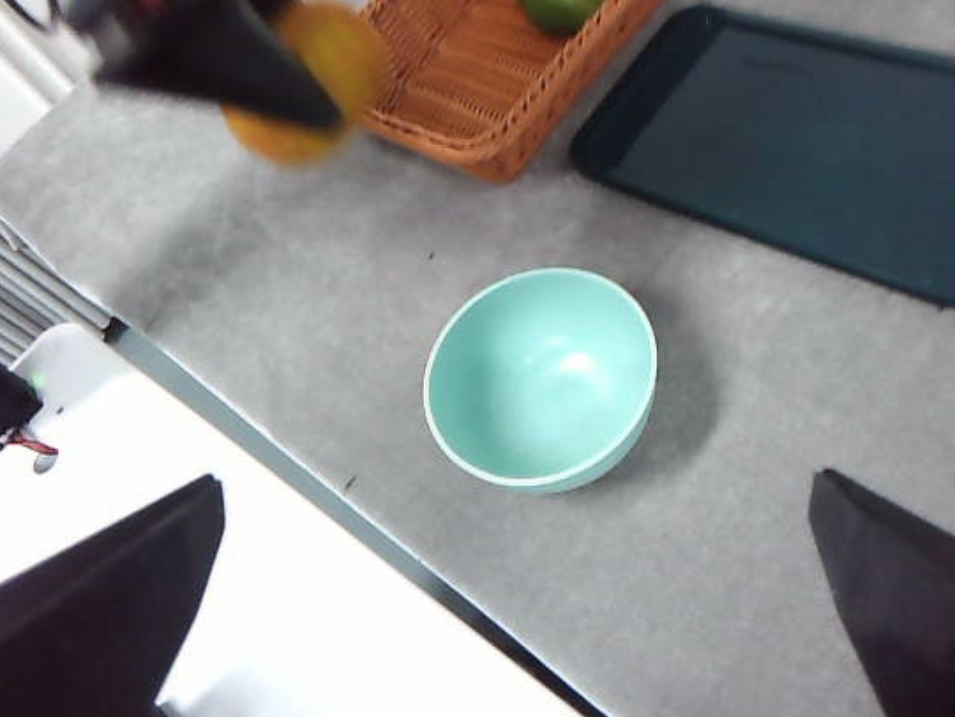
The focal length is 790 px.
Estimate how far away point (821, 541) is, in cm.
11.8
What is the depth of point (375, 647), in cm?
40.0
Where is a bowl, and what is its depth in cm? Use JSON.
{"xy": [541, 373], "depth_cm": 44.6}
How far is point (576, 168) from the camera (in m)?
0.53
